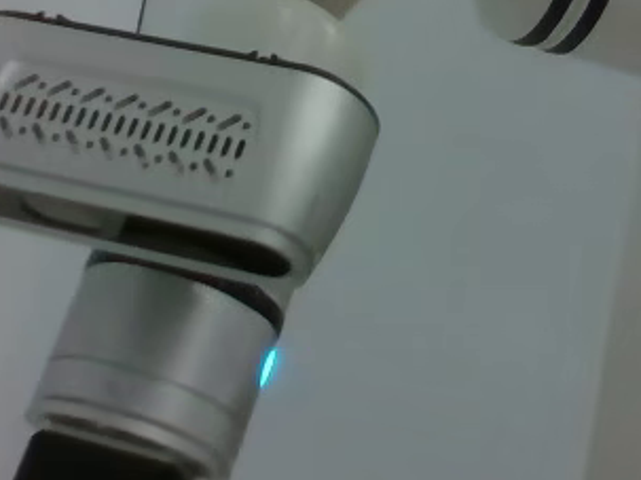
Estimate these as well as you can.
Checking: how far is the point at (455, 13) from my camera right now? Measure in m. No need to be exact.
0.95

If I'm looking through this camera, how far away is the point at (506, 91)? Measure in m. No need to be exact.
0.93

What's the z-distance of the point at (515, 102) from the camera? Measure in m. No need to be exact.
0.93

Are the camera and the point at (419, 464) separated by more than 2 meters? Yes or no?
No

